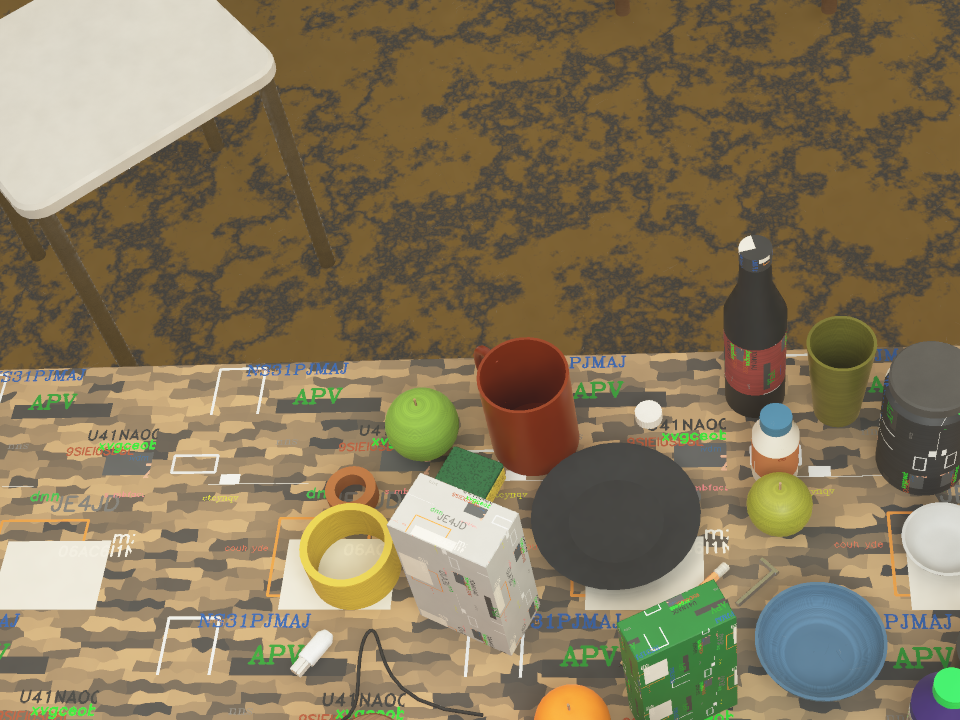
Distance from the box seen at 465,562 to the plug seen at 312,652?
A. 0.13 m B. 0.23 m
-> B
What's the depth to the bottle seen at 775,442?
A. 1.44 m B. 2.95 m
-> A
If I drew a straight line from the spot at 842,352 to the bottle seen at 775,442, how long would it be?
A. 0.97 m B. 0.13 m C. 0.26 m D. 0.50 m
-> B
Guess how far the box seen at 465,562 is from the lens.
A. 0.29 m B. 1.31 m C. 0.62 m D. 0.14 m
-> B
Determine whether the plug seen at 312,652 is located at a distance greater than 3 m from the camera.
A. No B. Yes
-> A
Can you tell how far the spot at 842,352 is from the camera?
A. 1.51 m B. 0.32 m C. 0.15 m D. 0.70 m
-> A
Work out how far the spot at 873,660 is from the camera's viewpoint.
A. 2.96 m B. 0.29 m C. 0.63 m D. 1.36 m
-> D
